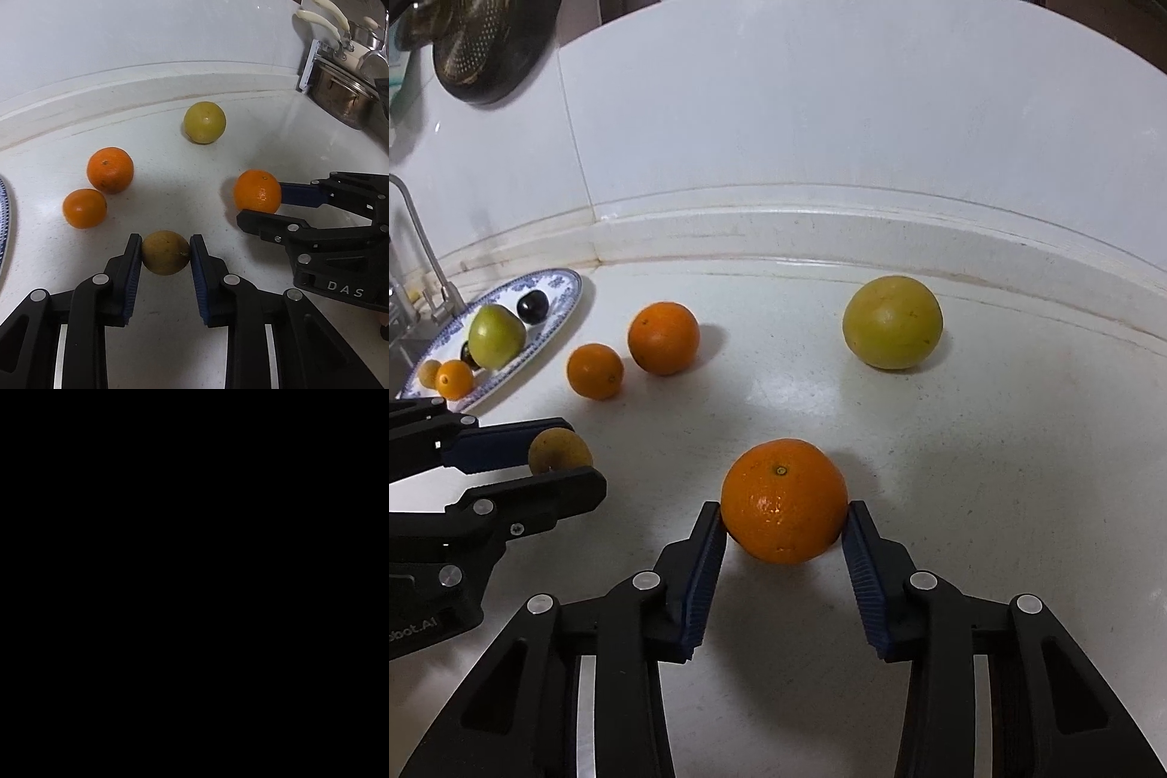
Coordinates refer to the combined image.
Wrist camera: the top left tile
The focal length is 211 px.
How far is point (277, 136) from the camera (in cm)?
27.6
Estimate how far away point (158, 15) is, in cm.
22.1
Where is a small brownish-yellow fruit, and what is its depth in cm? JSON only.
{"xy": [166, 255], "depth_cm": 10.3}
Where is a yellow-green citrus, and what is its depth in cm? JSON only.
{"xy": [204, 122], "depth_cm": 21.7}
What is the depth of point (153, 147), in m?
0.24
